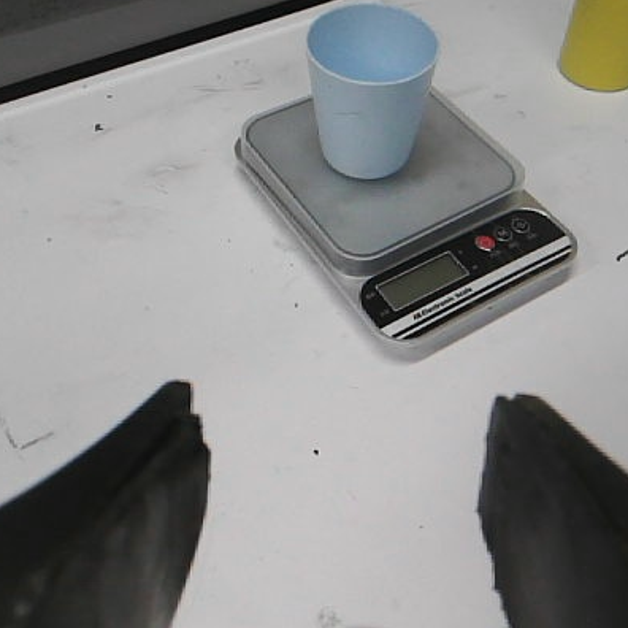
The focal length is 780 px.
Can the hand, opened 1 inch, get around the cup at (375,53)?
no

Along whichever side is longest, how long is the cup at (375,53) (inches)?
4 inches

